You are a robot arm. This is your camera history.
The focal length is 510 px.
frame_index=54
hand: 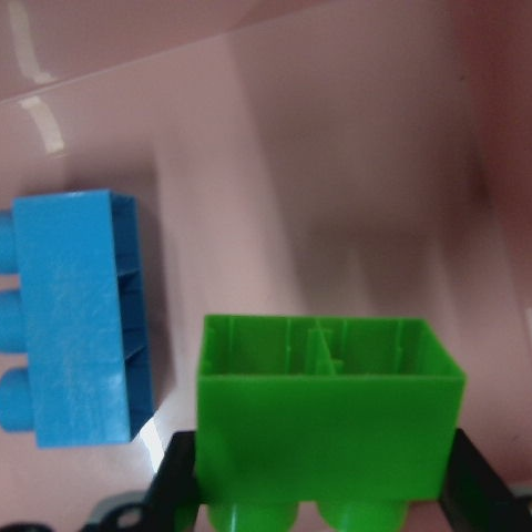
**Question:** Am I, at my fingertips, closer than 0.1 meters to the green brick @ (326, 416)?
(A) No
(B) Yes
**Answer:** B

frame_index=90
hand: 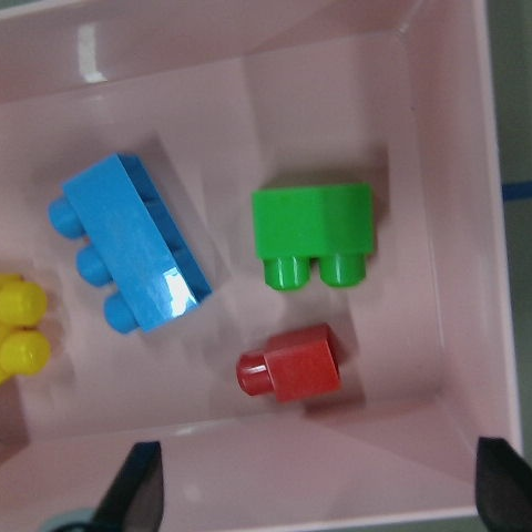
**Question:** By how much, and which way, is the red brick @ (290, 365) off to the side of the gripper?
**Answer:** 0.006 meters left

